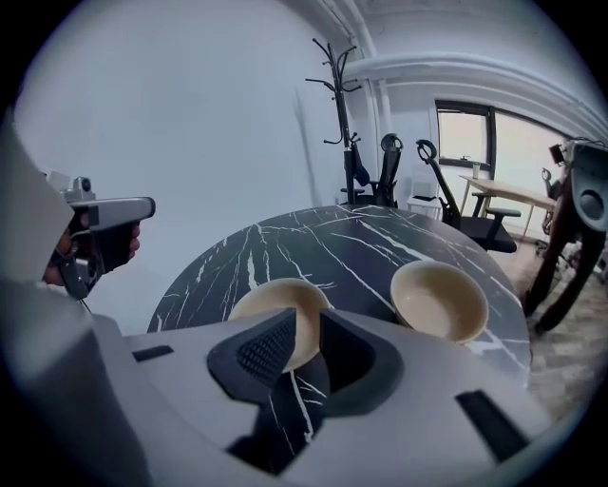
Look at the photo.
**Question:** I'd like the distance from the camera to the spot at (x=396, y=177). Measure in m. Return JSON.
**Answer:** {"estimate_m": 1.730}

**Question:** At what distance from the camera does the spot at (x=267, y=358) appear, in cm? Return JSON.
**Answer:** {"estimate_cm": 6.7}

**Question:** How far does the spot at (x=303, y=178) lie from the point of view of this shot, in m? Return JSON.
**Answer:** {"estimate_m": 1.035}

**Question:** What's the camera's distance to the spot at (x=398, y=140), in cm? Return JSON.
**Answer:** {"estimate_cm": 102.0}

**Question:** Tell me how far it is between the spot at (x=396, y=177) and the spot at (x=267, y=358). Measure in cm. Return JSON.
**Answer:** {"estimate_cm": 230.0}

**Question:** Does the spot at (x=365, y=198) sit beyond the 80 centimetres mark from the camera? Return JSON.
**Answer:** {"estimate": true}

